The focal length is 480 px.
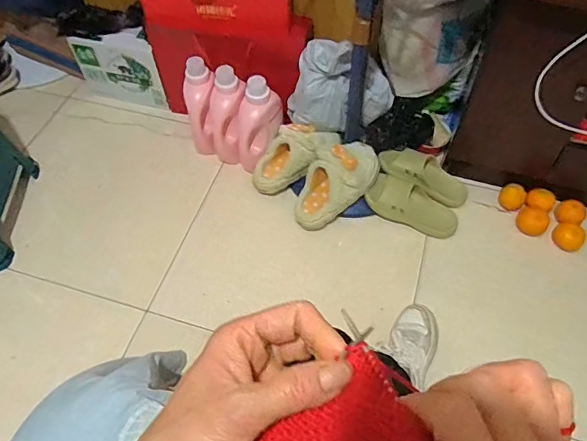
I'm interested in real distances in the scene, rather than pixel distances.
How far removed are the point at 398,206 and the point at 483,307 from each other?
30.4 centimetres

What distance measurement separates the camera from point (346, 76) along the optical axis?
113.3cm

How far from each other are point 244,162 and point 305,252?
0.958ft

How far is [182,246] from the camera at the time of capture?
120.8 cm

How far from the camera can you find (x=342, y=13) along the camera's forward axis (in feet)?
4.003

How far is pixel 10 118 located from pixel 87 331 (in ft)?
2.636

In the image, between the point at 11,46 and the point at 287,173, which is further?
the point at 11,46

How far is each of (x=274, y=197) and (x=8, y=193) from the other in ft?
2.262

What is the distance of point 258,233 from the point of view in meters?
1.260

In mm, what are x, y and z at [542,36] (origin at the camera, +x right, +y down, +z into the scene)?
(452, -333, 862)

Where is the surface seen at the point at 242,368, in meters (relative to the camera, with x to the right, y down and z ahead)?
(-0.025, 0.073, 0.234)

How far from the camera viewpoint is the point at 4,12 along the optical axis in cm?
147.0

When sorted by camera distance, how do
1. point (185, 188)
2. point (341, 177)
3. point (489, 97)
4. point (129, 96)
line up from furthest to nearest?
point (129, 96), point (185, 188), point (341, 177), point (489, 97)

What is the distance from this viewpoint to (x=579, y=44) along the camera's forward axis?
0.835 meters

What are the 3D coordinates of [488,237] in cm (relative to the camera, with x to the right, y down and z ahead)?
(48.8, 4.2, 119.1)

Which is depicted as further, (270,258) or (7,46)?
(7,46)

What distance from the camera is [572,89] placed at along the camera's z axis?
3.100 ft

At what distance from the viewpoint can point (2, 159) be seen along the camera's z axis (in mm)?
1211

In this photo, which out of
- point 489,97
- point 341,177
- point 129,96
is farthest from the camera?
point 129,96

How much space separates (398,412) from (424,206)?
1022 millimetres

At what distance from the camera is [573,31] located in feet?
2.697

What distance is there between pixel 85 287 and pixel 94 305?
0.220ft

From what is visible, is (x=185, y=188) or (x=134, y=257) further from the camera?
(x=185, y=188)
